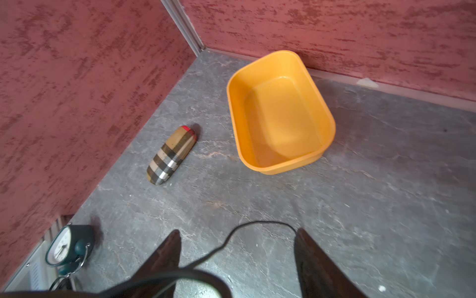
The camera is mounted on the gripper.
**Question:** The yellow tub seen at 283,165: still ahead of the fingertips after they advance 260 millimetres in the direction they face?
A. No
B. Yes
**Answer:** A

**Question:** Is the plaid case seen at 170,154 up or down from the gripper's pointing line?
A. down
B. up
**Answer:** A

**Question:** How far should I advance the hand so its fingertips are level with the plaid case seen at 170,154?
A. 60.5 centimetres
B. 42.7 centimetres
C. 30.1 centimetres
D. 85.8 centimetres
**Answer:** C

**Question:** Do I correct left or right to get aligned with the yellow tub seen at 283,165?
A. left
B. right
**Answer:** B

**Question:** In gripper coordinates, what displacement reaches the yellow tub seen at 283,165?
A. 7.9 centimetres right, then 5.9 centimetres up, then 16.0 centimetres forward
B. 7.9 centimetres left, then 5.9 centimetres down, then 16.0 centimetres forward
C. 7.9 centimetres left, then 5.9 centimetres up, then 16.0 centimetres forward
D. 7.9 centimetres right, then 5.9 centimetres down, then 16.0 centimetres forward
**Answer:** D

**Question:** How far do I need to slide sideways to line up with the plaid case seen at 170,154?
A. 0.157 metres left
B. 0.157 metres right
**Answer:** A

